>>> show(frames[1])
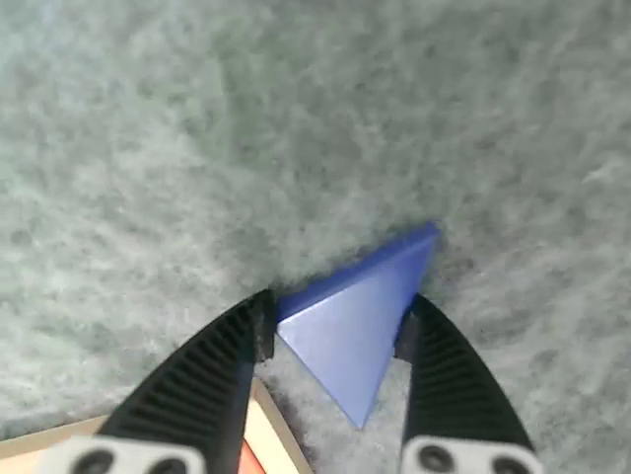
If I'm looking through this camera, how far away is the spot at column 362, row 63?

Somewhere near 3.7 in.

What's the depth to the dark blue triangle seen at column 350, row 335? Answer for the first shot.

4.4 in or so.

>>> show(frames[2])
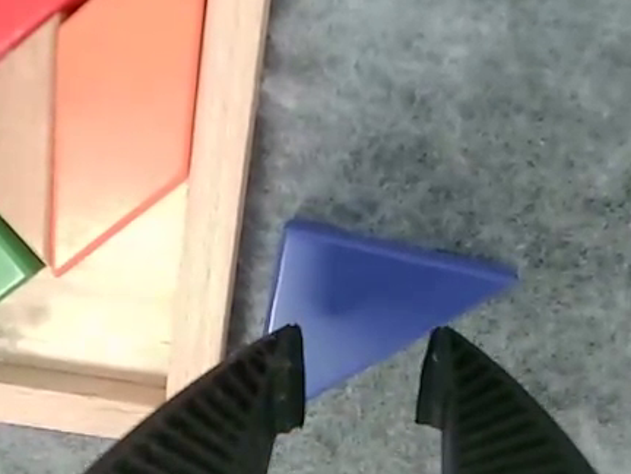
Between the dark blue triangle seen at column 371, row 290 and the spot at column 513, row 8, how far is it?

~2.4 in

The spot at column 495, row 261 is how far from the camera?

Around 5.4 in.

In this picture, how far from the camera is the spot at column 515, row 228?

Looks like 5.3 in.

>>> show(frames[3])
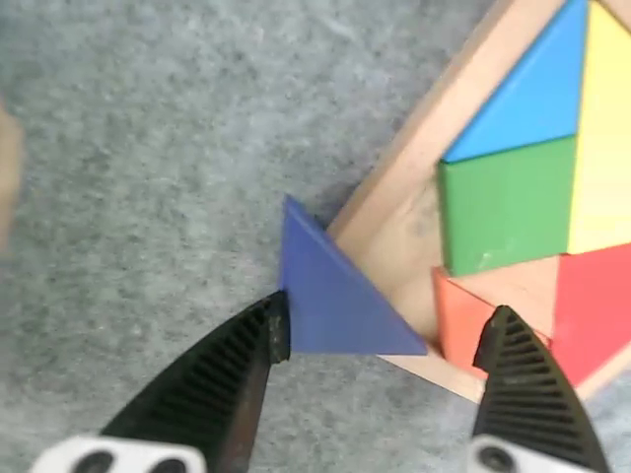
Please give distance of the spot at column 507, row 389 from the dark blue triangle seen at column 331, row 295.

Around 2.0 in, point to point.

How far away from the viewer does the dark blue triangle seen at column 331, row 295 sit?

Looks like 5.0 in.

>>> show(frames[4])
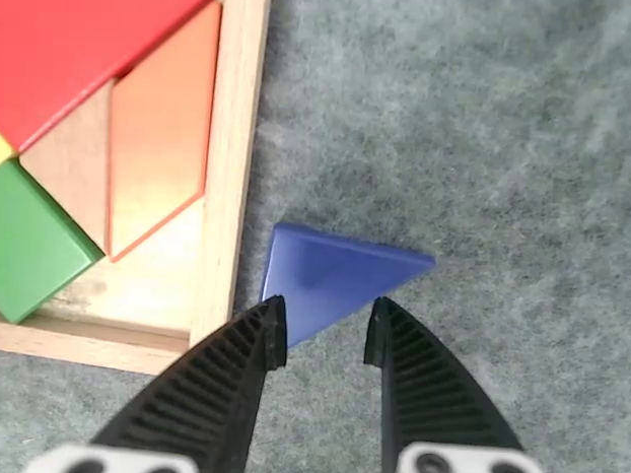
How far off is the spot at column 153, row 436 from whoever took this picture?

About 3.1 in.

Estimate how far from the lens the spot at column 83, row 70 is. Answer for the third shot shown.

I'd estimate 4.1 in.

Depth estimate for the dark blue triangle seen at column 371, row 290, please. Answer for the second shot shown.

The depth is 5.3 in.

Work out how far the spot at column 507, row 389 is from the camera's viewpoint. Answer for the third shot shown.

About 3.6 in.

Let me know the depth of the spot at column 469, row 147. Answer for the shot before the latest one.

4.5 in from the camera.

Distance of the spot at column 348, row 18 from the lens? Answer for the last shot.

I'd say 4.8 in.

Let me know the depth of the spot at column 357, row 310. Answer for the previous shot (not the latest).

Approximately 5.0 in.

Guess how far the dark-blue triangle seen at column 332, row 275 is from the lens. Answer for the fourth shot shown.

Maybe 5.3 in.

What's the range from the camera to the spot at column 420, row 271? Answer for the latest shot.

Roughly 5.2 in from the viewpoint.

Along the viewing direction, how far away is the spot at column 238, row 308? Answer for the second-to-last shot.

It's roughly 5.6 in from the lens.

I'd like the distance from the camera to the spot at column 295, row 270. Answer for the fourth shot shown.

5.3 in, roughly.

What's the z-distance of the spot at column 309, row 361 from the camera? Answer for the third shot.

It's 6.2 in away.

